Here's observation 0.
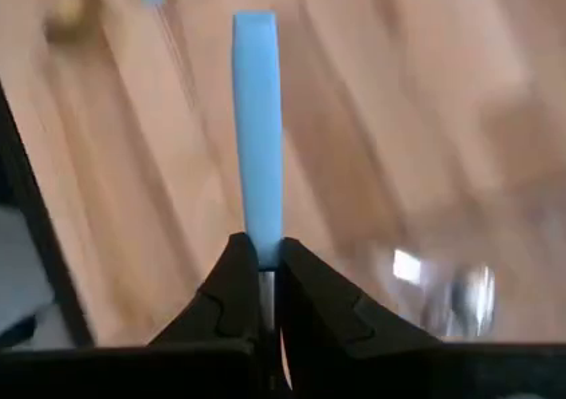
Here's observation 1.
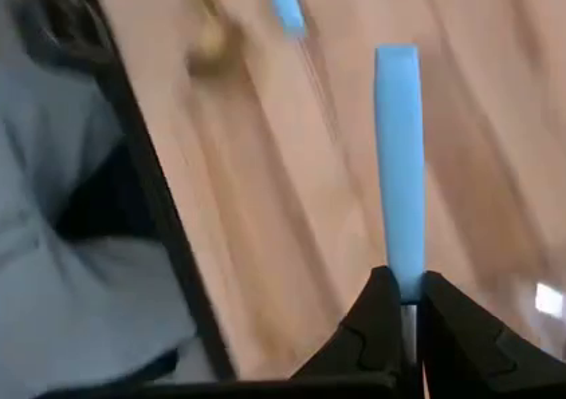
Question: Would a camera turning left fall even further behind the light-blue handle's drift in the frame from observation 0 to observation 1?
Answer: yes

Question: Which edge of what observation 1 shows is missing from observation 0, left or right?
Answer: left

